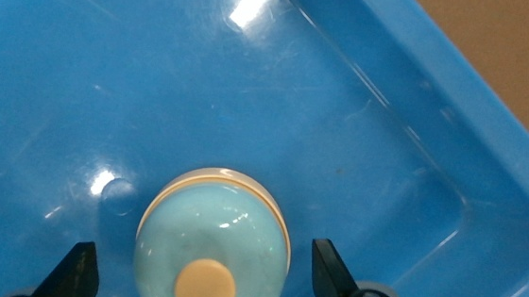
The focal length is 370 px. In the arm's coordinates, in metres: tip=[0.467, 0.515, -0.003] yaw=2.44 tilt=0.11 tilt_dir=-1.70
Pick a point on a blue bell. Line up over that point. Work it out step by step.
Blue bell: pixel (213, 261)
Spot straight below the gripper: (204, 247)
Gap right in the image ~ 0.006 m
Gap up in the image ~ 0.007 m, ignoring height (the point only appears below the landing spot because of the viewpoint)
Image right, in the arm's axes = (cos(yaw), sin(yaw)) = (cos(2.44), sin(2.44)) = (-0.764, 0.645)
Image up, in the arm's axes = (-sin(yaw), cos(yaw)) = (-0.645, -0.764)
Move = gap right * image right + gap up * image up = 0.006 * (-0.764, 0.645) + 0.007 * (-0.645, -0.764) = (-0.009, -0.001) m
New position = tip + move = (0.467, 0.515) + (-0.009, -0.001) = (0.458, 0.514) m
Distance to move = sqrt((-0.009)**2 + (-0.001)**2) = 0.009 m
Lined up before the move (within 0.02 m)? 0.009 < 0.02, so yes
